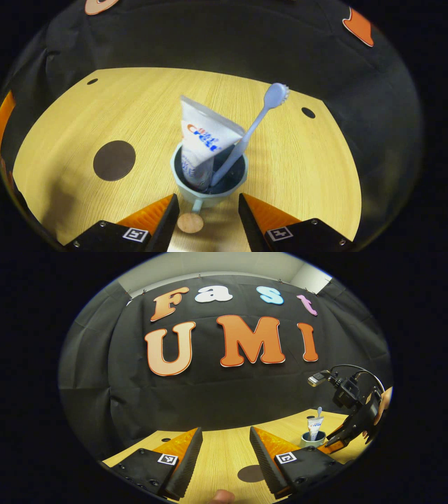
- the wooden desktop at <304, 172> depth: 0.229 meters.
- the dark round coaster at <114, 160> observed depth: 0.180 meters.
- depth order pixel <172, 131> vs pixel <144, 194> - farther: Pixel <172, 131>.
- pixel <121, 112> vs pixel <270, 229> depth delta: 0.202 meters.
